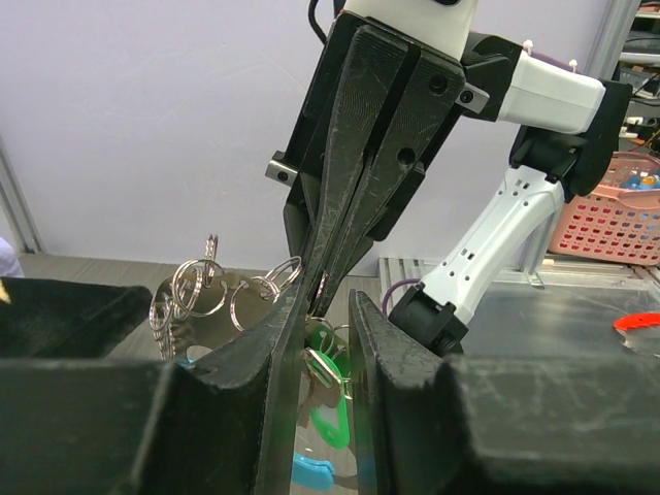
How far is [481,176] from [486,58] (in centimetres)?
50.0

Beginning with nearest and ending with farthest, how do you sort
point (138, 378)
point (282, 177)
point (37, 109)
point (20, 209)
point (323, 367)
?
point (138, 378) < point (323, 367) < point (282, 177) < point (37, 109) < point (20, 209)

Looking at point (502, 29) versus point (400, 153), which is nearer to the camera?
point (400, 153)

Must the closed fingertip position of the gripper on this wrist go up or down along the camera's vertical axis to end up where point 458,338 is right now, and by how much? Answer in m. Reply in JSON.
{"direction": "down", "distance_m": 0.087}

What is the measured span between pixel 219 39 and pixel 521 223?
0.521 metres

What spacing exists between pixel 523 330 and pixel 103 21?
82.9 cm

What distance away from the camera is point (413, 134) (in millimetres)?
174

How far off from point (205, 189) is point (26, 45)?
35.2cm

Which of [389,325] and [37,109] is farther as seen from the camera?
[37,109]

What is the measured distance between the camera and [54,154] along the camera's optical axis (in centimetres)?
73.7

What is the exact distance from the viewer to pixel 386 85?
0.553 feet

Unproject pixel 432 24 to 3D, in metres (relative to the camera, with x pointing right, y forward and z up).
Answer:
(0.044, 0.172, 0.097)

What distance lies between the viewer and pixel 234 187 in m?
0.754

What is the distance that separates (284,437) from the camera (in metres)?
0.103

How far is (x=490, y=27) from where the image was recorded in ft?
1.966

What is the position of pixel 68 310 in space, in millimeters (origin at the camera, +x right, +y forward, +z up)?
(-283, 433, -67)

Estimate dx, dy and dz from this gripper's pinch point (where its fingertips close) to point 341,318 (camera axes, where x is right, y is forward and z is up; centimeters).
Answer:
(2.2, 52.7, -9.8)

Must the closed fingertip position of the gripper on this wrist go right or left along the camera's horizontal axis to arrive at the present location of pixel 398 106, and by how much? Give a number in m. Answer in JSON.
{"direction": "right", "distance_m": 0.031}

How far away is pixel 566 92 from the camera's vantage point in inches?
14.87

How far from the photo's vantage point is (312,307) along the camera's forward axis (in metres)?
0.165

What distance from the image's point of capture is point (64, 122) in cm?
70.6

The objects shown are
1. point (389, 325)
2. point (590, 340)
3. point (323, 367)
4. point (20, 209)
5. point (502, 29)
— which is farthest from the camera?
point (20, 209)

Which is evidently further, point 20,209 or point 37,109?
point 20,209

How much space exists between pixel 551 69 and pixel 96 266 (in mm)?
795

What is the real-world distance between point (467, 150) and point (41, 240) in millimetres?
868

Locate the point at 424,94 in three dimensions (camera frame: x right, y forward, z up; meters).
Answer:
(0.040, 0.170, 0.065)

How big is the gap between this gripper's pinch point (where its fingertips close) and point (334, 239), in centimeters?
2.9
